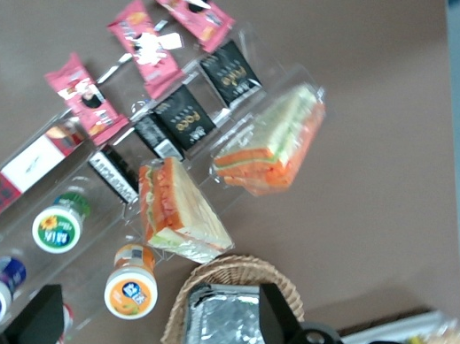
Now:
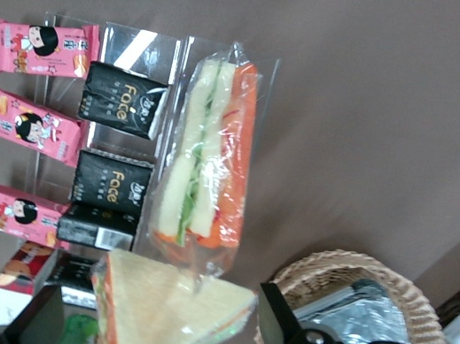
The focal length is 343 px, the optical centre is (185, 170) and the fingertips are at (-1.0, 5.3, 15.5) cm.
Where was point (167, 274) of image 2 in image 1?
[199, 193]
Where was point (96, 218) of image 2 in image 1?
[165, 132]
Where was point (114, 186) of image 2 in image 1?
[188, 120]
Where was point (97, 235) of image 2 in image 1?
[161, 142]
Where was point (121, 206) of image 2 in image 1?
[181, 136]
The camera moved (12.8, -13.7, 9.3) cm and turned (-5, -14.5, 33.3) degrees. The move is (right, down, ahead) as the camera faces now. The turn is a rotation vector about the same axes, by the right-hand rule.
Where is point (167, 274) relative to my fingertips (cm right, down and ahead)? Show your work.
In image 1: (199, 193)
Lens distortion: small
Without the rotation = (199, 193) rotated by (5, 14.5, -33.3) degrees = (286, 128)
Disparity in y = 128 − 274 = -146 px
Pixels from centre = 128 − 170 = -42 px
Depth = (focal length × move down − pixels from centre × move ahead) / disparity = (343 × (-13.7) − (-42) × 9.3) / (-146) = (-4699.1 − (-390.6)) / (-146) = -4308.5 / (-146) = 29.5 cm
Right of the camera = (x − centre x) × depth / focal length = (167 − 185) × 29.5 / 343 = -1.5 cm
Down from the camera = (y − centre y) × depth / focal length = (274 − 170) × 29.5 / 343 = 8.9 cm
From the fingertips = (right, down, depth) − fingertips = (-1.5, 8.9, 29.5) − (-1.0, 5.3, 15.5) = (-0.5, 3.6, 14.0) cm
Would the fingertips close on that exact spot? no
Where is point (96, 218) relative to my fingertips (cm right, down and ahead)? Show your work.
In image 1: (165, 132)
Lens distortion: small
Without the rotation = (165, 132) rotated by (5, 14.5, -33.3) degrees = (221, 95)
Disparity in x = 221 − 96 = 125 px
Pixels from centre = 221 − 185 = 36 px
Depth = (focal length × move right − pixels from centre × move ahead) / disparity = (343 × 12.8 − 36 × 9.3) / 125 = (4390.4 − 334.8) / 125 = 4055.6 / 125 = 32.4 cm
Right of the camera = (x − centre x) × depth / focal length = (96 − 185) × 32.4 / 343 = -8.4 cm
Down from the camera = (y − centre y) × depth / focal length = (218 − 170) × 32.4 / 343 = 4.5 cm
From the fingertips = (right, down, depth) − fingertips = (-8.4, 4.5, 32.4) − (-1.0, 5.3, 15.5) = (-7.4, -0.8, 16.9) cm
Would the fingertips close on that exact spot? no
